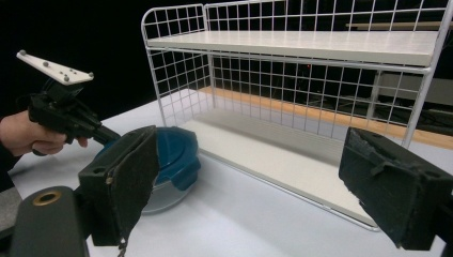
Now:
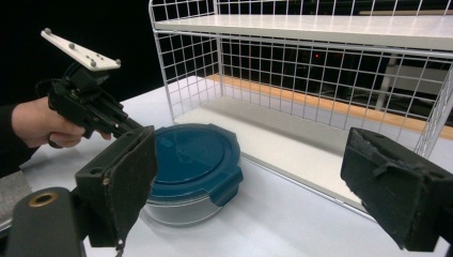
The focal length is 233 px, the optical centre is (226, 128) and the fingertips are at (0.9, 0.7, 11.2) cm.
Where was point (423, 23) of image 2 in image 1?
[395, 38]
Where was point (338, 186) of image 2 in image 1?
[326, 193]
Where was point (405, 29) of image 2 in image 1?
[378, 45]
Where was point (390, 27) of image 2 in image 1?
[366, 43]
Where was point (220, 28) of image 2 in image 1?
[209, 45]
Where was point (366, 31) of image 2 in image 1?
[345, 47]
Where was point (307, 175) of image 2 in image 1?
[295, 182]
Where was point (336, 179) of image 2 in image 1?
[324, 186]
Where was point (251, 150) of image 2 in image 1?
[242, 160]
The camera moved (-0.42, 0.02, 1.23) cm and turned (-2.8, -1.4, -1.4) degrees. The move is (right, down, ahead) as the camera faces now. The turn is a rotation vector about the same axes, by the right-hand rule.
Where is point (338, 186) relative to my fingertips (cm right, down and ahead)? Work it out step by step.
Match in image 1: (326, 193)
Lens distortion: small
Corrected for the turn = (326, 193) rotated by (2.8, 1.4, 1.4) degrees = (330, 184)
Parallax in x = 330 - 338 = -8 px, too small to triangulate
Estimated depth ~ 29.5 cm
Right of the camera ~ 14.3 cm
Down from the camera ~ 7.5 cm
Offset = (right, down, depth) - fingertips = (14.3, 7.5, 29.5) - (0.9, 0.7, 11.2) = (13.4, 6.8, 18.3) cm
Between the fingers? no
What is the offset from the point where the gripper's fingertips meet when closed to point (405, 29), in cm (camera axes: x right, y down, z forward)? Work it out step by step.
Match in image 1: (378, 45)
Lens distortion: small
Corrected for the turn = (378, 45) rotated by (2.8, 1.4, 1.4) degrees = (391, 34)
Parallax in x = 391 - 405 = -14 px
Pixels from centre = 391 - 226 = 165 px
Depth = (focal length * move right - pixels from centre * move ahead) / parallax = (233 * (-0.42) - 165 * 1.23) / (-14) = (-97.86 - 202.95) / (-14) = -300.81 / (-14) = 21.5 cm
Right of the camera ~ 16.7 cm
Down from the camera ~ -9.2 cm
Offset = (right, down, depth) - fingertips = (16.7, -9.2, 21.5) - (0.9, 0.7, 11.2) = (15.8, -9.9, 10.3) cm
Between the fingers? no
